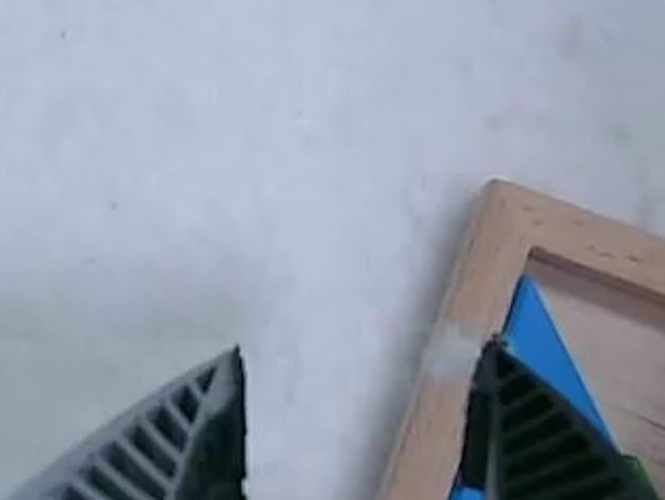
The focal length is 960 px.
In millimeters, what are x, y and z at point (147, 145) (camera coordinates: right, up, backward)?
(-30, 17, -155)

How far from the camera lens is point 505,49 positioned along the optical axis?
16.4 centimetres

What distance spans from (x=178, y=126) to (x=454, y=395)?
0.061m

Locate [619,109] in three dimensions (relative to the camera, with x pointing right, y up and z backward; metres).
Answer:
(0.048, 0.024, -0.166)

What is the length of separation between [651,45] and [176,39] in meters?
0.081

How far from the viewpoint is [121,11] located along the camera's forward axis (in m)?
0.157

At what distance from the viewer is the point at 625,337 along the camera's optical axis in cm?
16.0

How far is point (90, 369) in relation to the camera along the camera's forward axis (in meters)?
0.151

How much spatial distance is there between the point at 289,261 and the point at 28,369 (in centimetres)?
4.4

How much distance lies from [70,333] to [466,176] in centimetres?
6.9

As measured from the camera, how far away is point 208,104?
0.516 feet

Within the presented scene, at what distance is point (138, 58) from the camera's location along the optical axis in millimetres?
157

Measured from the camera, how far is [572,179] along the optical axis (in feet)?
0.537

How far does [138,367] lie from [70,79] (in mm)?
48

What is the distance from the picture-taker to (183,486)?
10.3cm

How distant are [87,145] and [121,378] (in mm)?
38

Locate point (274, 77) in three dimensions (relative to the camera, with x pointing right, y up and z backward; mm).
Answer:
(-10, 29, -159)

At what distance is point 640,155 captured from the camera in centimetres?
16.5
